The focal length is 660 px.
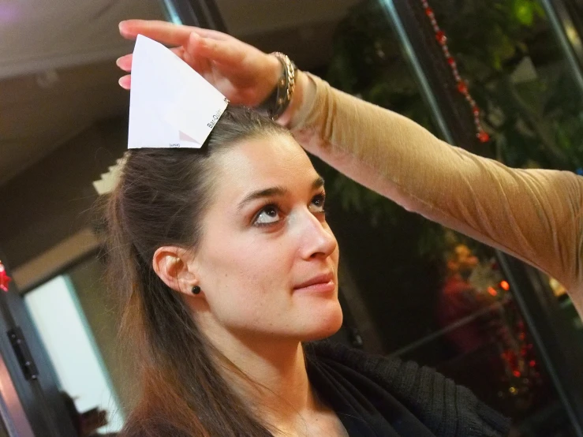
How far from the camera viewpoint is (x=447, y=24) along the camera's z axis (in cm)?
251

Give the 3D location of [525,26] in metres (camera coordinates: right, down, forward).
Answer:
(0.90, -0.74, 2.52)

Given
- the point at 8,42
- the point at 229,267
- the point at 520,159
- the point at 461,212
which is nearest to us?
the point at 229,267

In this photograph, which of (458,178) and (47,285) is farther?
(47,285)

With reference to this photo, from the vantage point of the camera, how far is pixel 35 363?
2.01m

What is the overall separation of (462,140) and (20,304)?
162 cm

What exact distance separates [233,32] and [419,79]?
718mm

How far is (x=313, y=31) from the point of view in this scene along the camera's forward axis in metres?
2.53

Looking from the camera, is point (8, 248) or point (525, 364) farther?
point (525, 364)

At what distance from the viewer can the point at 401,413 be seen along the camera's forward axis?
1.17m

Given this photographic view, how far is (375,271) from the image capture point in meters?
2.58

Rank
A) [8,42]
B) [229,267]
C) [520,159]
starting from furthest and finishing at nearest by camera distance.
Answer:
[520,159] → [8,42] → [229,267]

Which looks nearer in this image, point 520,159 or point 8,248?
point 8,248

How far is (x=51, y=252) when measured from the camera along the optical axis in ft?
7.11

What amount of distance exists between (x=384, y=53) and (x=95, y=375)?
159 centimetres

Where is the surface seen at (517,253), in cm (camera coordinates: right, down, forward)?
(43, 7, 125)

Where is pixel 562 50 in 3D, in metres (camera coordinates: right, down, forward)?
(1.04, -0.64, 2.51)

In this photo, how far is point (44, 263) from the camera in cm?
215

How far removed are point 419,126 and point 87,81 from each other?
1.40 meters

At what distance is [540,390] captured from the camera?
101 inches

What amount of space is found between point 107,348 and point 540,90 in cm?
185

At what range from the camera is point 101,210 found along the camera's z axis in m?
1.33

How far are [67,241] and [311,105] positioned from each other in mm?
1242
